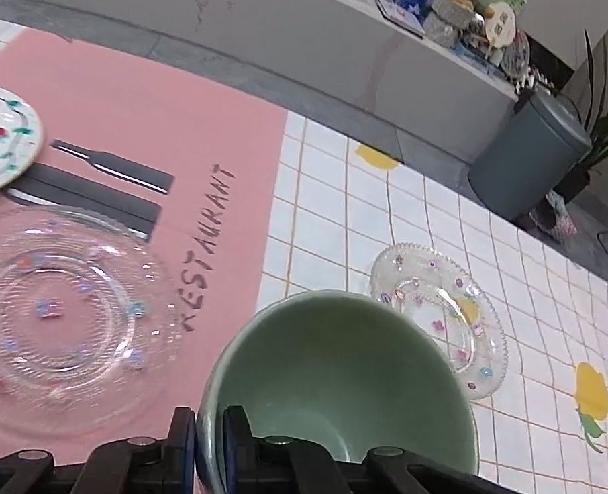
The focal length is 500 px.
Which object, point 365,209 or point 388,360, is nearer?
point 388,360

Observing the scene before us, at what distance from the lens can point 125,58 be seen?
469mm

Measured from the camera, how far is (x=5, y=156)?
31.2cm

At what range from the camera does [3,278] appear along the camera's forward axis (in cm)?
26.1

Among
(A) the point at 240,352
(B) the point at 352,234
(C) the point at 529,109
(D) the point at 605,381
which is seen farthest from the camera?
(C) the point at 529,109

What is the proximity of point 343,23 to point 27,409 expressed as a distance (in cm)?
138.9

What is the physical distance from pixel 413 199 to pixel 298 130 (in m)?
0.139

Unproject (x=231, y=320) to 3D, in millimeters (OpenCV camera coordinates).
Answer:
(-47, 48, 322)

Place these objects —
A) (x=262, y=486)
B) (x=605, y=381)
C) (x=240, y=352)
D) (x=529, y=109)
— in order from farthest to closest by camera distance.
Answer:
1. (x=529, y=109)
2. (x=605, y=381)
3. (x=240, y=352)
4. (x=262, y=486)

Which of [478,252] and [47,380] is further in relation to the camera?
[478,252]

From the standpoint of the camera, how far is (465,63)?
1467 millimetres

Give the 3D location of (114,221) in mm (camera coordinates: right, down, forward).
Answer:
(-129, -19, 328)

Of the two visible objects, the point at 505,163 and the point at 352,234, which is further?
the point at 505,163

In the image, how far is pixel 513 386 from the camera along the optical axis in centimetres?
41.8

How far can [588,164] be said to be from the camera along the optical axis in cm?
170.3

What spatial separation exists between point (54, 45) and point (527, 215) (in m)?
1.545

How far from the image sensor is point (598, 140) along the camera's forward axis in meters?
1.610

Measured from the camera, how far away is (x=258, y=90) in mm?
1371

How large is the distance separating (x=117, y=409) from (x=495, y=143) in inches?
61.67

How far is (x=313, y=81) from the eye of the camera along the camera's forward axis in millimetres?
1499

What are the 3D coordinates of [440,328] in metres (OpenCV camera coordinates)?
(0.117, 0.066, 0.413)

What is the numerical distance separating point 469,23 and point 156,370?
157.4cm

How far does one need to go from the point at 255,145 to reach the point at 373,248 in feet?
0.464
